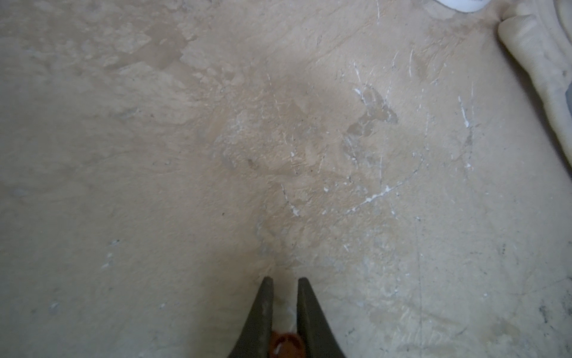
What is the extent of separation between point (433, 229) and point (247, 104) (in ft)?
0.455

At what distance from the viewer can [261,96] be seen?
4.82 inches

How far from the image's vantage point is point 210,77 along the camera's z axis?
0.117 m

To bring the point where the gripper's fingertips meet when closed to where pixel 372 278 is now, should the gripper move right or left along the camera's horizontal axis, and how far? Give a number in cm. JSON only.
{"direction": "right", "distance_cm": 4.9}

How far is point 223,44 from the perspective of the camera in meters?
0.124

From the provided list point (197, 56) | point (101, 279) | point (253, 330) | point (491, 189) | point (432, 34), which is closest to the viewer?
point (253, 330)

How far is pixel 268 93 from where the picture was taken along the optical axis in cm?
12.4

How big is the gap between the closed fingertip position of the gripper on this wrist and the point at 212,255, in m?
0.038

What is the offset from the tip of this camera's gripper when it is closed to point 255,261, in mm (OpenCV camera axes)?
(-15, -11, 6)

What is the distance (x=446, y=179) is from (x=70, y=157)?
220 millimetres

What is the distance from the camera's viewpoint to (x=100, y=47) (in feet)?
0.351

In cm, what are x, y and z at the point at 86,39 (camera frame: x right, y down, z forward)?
(-10.5, -6.8, 10.6)

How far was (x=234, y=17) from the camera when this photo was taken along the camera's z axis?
0.429ft

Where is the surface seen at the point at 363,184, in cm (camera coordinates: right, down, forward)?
(4.9, 0.4, 12.5)

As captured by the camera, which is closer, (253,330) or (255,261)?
(253,330)

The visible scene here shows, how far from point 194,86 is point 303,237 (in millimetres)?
101

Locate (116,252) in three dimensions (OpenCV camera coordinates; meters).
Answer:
(-0.075, 0.032, 0.089)

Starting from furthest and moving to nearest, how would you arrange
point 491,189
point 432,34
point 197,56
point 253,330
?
point 432,34, point 491,189, point 197,56, point 253,330

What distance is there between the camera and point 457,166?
14.6 centimetres

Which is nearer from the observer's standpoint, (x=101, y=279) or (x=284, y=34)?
(x=101, y=279)

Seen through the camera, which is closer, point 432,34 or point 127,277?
point 127,277

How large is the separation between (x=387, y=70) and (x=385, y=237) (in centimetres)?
11.5

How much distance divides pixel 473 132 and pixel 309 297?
178 millimetres

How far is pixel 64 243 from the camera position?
86 millimetres

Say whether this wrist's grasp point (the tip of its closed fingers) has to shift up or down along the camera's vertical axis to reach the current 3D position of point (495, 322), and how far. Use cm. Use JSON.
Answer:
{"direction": "down", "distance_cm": 3.4}

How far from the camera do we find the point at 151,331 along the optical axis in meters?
0.086

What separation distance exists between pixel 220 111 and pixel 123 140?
0.049 meters
